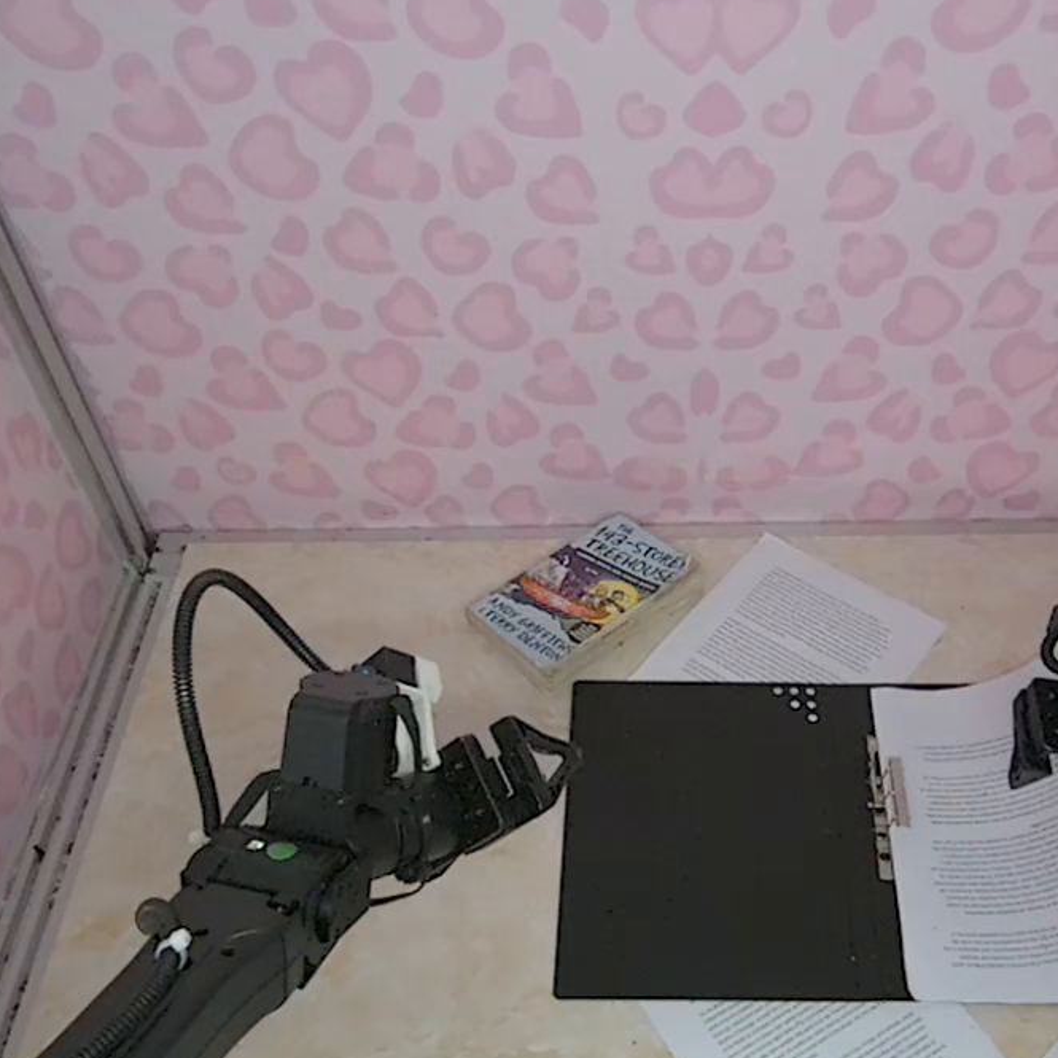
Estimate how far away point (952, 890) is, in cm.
97.1
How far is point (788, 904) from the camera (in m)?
0.960
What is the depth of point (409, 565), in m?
1.214
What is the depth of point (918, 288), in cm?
106.4
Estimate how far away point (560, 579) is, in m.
1.166
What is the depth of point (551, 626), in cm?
112.7
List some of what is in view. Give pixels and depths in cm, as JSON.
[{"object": "colourful paperback book", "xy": [589, 586], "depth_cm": 115.9}]
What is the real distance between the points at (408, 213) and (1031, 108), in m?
0.512
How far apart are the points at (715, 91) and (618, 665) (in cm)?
49.9
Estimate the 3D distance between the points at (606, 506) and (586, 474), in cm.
4.7
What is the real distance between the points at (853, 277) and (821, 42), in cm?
20.6
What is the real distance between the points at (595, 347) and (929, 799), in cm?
50.7
